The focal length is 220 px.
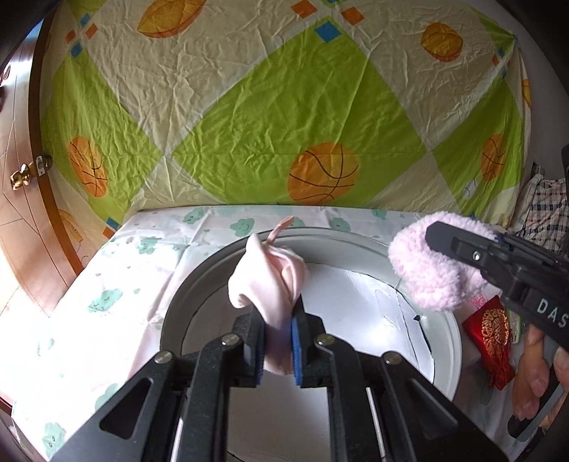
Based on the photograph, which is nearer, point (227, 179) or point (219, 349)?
point (219, 349)

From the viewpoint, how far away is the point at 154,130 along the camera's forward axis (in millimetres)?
329

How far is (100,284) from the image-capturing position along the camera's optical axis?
0.838ft

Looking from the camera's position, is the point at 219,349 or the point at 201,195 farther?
the point at 201,195

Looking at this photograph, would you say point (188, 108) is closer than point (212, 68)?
No

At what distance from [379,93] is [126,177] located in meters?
0.547

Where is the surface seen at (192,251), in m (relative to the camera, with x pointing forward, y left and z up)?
(0.335, 0.140, -0.013)

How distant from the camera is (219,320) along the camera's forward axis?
221 mm

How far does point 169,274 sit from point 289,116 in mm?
327

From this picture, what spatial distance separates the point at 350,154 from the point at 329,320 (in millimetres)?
312

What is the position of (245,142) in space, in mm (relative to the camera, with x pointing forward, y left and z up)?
(363, 60, 184)

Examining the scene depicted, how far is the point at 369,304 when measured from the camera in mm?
243

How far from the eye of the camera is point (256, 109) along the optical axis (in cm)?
32.6

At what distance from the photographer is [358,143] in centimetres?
36.5

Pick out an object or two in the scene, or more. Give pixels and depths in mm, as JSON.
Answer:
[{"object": "cloud-print tablecloth", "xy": [117, 284], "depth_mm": 262}, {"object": "pale pink cloth", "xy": [267, 280], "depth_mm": 107}]

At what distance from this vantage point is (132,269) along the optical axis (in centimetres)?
29.4

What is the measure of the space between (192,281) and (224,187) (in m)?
0.269

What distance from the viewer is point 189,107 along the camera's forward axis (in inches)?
12.30
